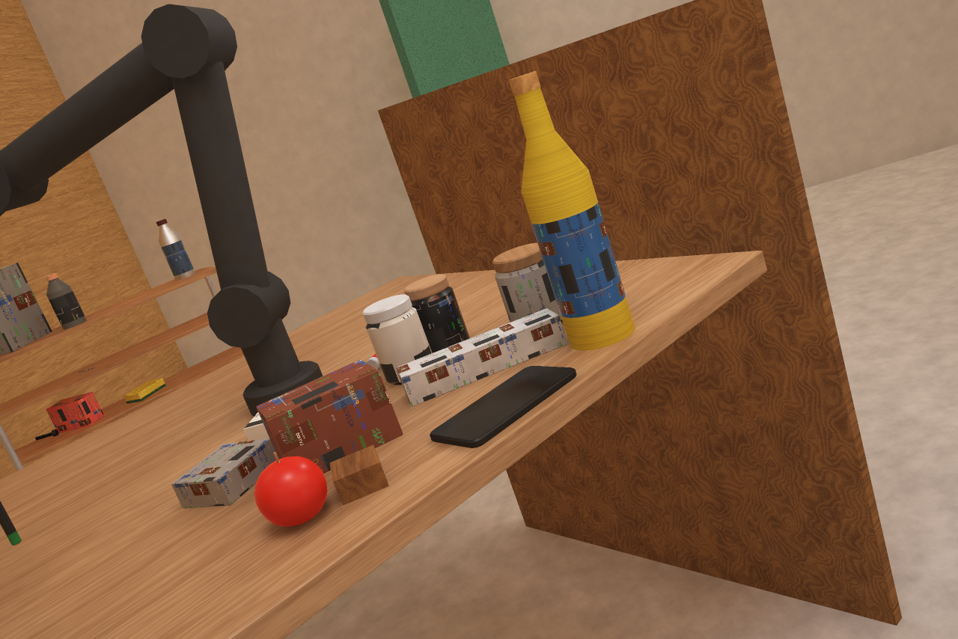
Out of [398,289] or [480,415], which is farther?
[398,289]

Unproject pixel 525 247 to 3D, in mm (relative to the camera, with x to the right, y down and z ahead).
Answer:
(58, -91, 1071)

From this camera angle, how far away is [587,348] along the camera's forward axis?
0.937 meters

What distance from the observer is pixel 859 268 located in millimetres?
2761

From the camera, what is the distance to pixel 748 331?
1259mm

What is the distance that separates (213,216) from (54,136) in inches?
9.36

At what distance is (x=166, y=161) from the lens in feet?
14.187

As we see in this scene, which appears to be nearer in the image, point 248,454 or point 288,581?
point 288,581

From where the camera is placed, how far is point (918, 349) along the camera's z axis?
2.106 metres

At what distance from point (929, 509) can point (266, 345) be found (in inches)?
47.59

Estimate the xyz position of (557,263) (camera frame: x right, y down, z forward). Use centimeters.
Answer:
(8.4, -6.1, 91.2)

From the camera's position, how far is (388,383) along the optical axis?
106.1 cm

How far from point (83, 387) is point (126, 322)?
0.525 meters

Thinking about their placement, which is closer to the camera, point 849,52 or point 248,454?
point 248,454

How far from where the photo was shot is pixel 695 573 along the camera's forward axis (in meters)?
1.569

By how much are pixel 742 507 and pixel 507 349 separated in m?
0.675

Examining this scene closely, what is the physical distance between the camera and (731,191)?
1180 mm
